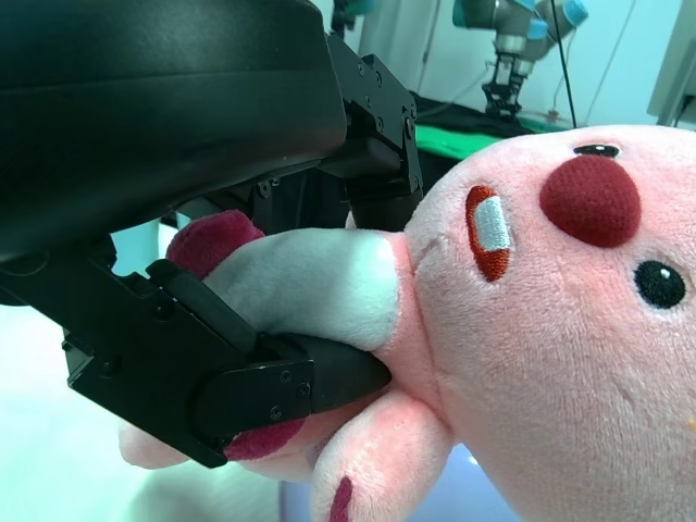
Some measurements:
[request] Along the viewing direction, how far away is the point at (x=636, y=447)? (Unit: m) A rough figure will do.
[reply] 0.09m
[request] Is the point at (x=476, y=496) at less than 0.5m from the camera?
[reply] yes
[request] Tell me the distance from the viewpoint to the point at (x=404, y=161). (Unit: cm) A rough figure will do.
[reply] 14cm
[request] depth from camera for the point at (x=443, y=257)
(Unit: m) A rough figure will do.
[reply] 0.11m
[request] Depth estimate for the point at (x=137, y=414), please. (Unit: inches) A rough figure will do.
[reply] 3in
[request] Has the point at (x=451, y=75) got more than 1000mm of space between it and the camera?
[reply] yes
